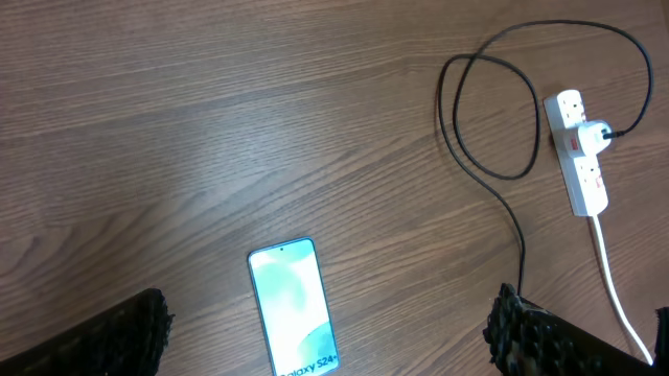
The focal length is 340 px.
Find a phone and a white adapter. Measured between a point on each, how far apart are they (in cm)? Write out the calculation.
Phone: at (286, 278), depth ≈ 37.8 cm
White adapter: at (579, 140), depth ≈ 50.5 cm
Offset in the image plane ≈ 45.4 cm
Depth offset = 50.5 − 37.8 = 12.7 cm
Total distance = √(offset in the image plane² + depth offset²) = √(45.4² + 12.7²) = 47.1 cm
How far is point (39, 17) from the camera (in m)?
0.314
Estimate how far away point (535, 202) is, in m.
0.536
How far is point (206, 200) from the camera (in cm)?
35.9
